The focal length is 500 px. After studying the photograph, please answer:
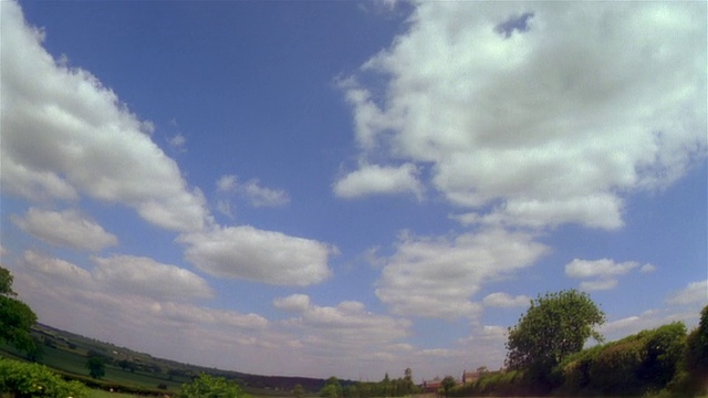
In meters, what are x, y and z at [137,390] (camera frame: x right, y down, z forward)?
(-23.14, 20.53, 53.41)

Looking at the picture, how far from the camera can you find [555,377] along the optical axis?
41.4m

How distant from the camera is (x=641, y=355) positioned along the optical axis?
2852 cm

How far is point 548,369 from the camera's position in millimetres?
44531

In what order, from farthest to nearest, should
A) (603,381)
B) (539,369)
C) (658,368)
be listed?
(539,369) → (603,381) → (658,368)

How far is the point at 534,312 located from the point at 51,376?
157ft

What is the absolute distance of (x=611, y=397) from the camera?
1200 inches

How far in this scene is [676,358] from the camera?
25.9m

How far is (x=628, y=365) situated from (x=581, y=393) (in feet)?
21.6

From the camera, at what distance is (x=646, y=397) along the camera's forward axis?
2670 cm

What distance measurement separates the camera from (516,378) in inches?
1865

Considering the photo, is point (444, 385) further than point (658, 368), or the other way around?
point (444, 385)

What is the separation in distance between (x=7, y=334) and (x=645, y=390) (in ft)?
180

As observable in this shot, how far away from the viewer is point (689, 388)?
77.8ft

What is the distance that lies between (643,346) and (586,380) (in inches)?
320

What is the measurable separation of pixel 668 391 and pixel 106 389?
5163 cm

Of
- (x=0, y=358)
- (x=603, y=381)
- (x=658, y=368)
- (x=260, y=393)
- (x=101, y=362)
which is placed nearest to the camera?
(x=0, y=358)

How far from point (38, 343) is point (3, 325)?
13306mm

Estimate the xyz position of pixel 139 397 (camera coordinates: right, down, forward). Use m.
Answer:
(-20.69, 19.19, 48.25)

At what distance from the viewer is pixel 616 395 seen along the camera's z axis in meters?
30.4

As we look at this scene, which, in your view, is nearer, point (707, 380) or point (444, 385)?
point (707, 380)

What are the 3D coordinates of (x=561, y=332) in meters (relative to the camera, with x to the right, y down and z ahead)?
(21.10, 13.56, 50.78)

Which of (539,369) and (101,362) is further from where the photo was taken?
(101,362)
